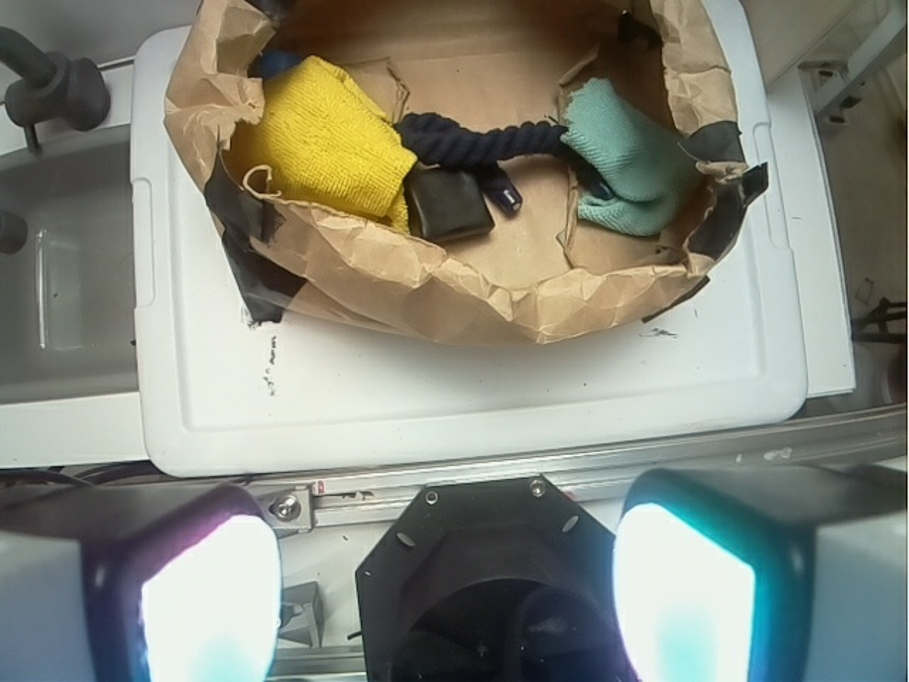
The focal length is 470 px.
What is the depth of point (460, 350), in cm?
27.5
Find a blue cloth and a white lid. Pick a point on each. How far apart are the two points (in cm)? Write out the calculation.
Blue cloth: at (625, 158), depth ≈ 26.0 cm
White lid: at (469, 385), depth ≈ 27.4 cm
Gap in the image plane ≈ 15.7 cm
Depth gap = 27.4 − 26.0 = 1.4 cm
Total distance = √(gap in the image plane² + depth gap²) = √(15.7² + 1.4²) = 15.8 cm
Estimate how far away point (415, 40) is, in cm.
29.3
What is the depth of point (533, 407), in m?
0.273
